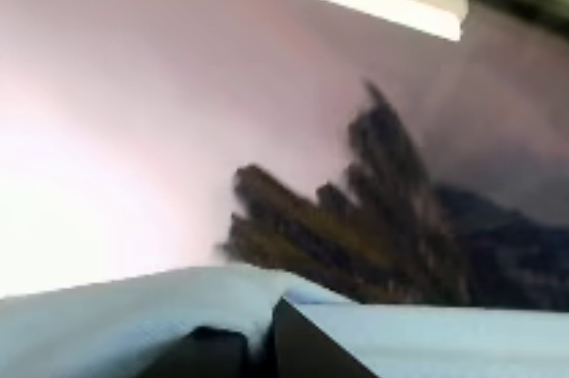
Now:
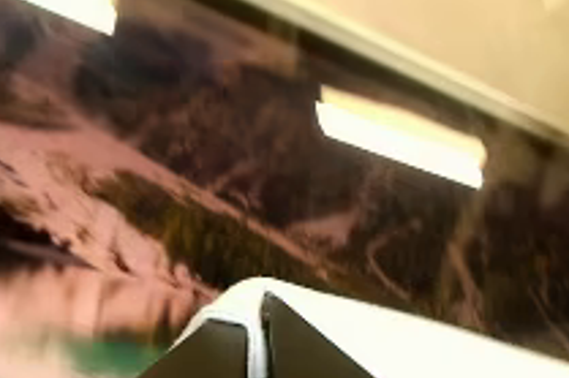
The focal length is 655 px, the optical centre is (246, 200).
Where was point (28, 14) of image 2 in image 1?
out of view
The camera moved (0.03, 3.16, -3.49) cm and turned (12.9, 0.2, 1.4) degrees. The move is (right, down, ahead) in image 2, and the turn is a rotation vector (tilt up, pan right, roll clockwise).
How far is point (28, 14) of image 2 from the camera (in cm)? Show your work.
Same point in image 1: out of view, so can't triangulate
Depth by eye ≈ 77.0 cm
